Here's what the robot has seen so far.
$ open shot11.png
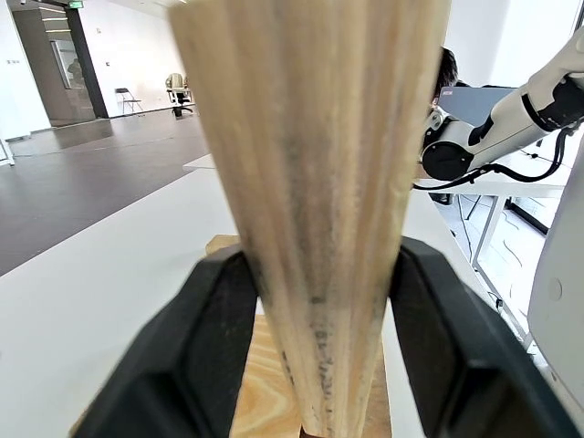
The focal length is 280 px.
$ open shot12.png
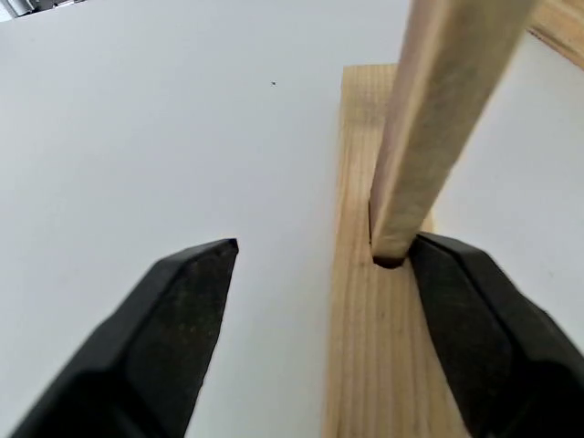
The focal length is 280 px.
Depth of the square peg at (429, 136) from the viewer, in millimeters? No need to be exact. 53 mm
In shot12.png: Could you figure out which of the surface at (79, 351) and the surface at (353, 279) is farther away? The surface at (353, 279)
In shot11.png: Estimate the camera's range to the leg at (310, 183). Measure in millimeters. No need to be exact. 58 mm
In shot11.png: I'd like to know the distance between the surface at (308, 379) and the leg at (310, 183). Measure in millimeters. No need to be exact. 72 mm
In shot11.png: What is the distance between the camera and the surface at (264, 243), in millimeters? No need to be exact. 70 mm
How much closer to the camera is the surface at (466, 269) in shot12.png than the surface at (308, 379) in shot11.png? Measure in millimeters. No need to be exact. 30 mm
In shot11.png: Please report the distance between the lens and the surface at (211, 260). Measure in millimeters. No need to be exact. 74 mm
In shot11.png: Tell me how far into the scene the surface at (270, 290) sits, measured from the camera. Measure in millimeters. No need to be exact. 81 mm
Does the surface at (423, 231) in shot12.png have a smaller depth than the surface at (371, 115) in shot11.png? Nope
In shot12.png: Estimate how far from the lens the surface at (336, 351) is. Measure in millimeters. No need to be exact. 82 mm
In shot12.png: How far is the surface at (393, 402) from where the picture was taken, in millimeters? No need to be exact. 74 mm
